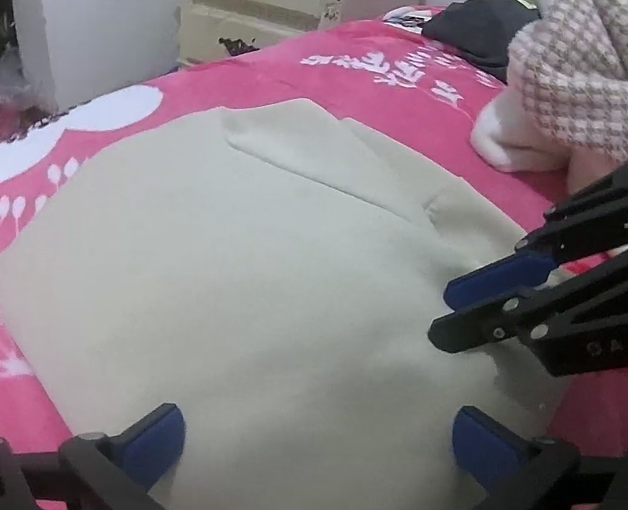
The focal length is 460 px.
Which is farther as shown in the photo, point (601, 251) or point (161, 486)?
point (601, 251)

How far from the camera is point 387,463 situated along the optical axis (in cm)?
15.1

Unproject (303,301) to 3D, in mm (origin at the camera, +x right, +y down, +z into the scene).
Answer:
(-4, 19, 188)

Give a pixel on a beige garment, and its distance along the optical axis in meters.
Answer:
(251, 284), 0.189 meters

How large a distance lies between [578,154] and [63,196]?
38.6cm

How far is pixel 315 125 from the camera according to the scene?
29.7 cm

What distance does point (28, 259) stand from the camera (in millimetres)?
181

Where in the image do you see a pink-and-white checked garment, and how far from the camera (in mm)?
[605,86], 283 mm

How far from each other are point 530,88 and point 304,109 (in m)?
0.179

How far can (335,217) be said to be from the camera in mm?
230

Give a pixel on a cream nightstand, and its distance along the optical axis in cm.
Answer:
[277,6], 98.0 cm

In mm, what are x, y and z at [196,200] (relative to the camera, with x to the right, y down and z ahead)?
(-57, -27, 218)

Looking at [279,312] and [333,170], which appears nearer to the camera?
[279,312]

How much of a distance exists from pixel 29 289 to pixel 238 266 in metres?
0.094

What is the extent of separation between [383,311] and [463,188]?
120mm

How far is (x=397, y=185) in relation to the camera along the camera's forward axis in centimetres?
26.2

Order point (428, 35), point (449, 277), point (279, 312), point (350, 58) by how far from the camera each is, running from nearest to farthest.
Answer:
point (279, 312), point (449, 277), point (350, 58), point (428, 35)

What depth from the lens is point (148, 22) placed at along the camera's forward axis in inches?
50.24

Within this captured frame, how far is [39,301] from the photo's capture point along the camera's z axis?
17.0 cm

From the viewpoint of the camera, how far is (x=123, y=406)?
0.149 metres
